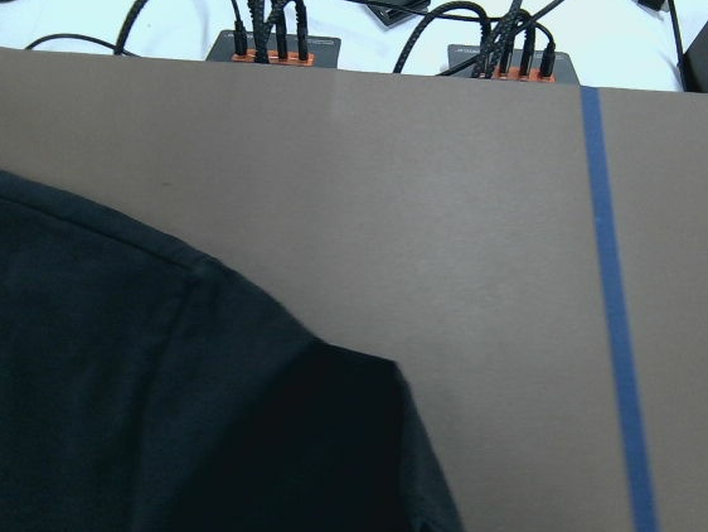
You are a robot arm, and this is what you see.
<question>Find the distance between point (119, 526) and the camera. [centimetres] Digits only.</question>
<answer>22.2</answer>
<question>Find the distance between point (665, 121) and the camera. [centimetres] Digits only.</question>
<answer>30.9</answer>
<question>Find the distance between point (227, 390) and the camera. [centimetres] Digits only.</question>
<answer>24.2</answer>
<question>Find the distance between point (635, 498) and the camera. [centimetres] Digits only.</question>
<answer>23.3</answer>
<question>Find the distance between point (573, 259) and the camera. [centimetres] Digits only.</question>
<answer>27.5</answer>
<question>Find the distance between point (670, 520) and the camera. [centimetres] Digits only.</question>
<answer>22.9</answer>
